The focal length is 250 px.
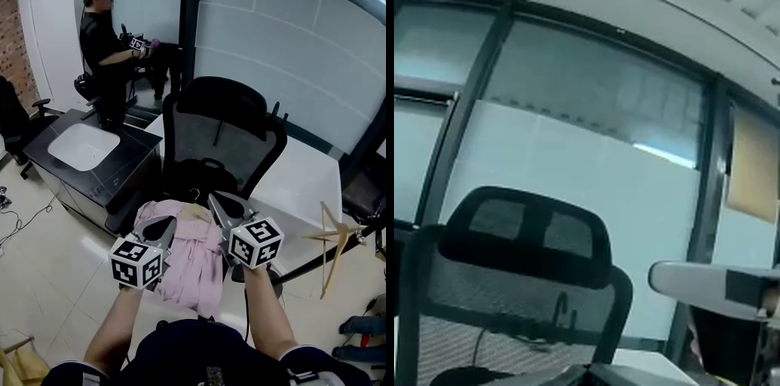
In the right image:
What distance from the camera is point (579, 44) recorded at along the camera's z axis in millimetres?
1764

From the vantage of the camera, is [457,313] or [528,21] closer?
[457,313]

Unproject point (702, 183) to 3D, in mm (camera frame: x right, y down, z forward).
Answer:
(808, -83, 1710)

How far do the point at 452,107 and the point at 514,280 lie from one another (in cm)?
126.2

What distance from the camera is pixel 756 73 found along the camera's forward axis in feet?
5.725

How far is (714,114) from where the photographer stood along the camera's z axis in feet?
5.909

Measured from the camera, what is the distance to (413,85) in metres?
1.340

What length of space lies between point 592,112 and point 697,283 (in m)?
1.642

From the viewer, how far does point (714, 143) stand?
5.731 feet

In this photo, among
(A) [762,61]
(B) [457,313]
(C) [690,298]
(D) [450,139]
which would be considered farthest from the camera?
(A) [762,61]

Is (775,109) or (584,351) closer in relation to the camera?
(584,351)

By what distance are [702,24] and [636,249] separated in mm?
1588

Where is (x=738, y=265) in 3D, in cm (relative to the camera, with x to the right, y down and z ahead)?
(111.5, 49.4, 164.7)

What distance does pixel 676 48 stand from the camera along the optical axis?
1780mm

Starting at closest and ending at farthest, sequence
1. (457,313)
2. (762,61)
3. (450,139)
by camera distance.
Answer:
(457,313)
(450,139)
(762,61)

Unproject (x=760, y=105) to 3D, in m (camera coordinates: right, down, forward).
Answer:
(1.448, -0.789, 1.923)

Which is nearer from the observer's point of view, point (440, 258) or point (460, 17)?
point (440, 258)

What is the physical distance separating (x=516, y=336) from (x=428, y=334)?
0.181m

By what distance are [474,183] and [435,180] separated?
0.217m

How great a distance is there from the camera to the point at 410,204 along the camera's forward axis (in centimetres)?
129.2

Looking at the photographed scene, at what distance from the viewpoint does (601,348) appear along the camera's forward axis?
508mm

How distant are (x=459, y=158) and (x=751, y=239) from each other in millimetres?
2082

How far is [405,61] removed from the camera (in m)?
1.482
